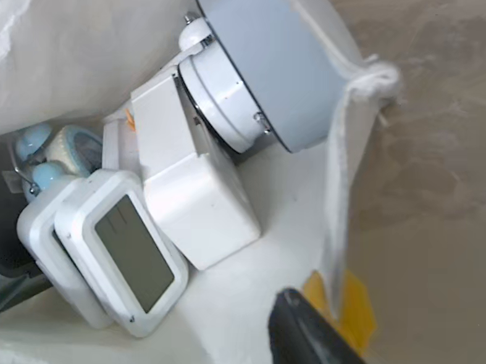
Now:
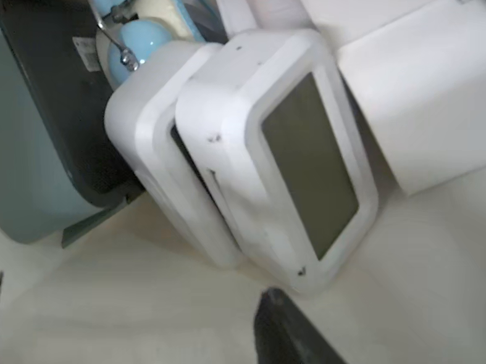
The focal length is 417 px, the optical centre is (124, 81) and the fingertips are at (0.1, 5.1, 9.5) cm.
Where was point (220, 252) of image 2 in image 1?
[89, 310]
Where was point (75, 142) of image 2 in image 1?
out of view
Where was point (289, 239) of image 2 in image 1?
[120, 298]
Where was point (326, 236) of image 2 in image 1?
[152, 297]
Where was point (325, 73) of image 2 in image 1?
[135, 195]
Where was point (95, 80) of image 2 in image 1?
[16, 199]
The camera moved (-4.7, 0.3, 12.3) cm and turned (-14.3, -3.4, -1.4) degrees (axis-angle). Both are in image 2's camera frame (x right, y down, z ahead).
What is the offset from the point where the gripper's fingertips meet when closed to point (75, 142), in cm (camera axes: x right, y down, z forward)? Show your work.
In image 1: out of view, so can't triangulate
Estimated depth ≈ 16.8 cm
Right of the camera ≈ -2.0 cm
Down from the camera ≈ 2.3 cm
From the fingertips = (right, down, depth) - fingertips = (-2.0, 2.3, 16.8) - (0.1, 5.1, 9.5) = (-2.1, -2.8, 7.3) cm
Between the fingers? no
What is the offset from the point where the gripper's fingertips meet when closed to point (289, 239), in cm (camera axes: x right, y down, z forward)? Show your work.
In image 1: (120, 298)
Lens distortion: small
With the camera's turn undone = (120, 298) rotated by (14.3, 3.4, 1.4) degrees = (141, 179)
Disparity in x = 141 - 289 = -148 px
Pixels from centre = 141 - 124 = 17 px
Depth = (focal length * move right - pixels from centre * move ahead) / disparity = (417 * (-4.7) - 17 * 12.3) / (-148) = (-1959.9 - 209.1) / (-148) = -2169 / (-148) = 14.7 cm
Right of the camera ≈ 5.8 cm
Down from the camera ≈ 5.2 cm
From the fingertips = (right, down, depth) - fingertips = (5.8, 5.2, 14.7) - (0.1, 5.1, 9.5) = (5.7, 0.1, 5.2) cm
Between the fingers? no
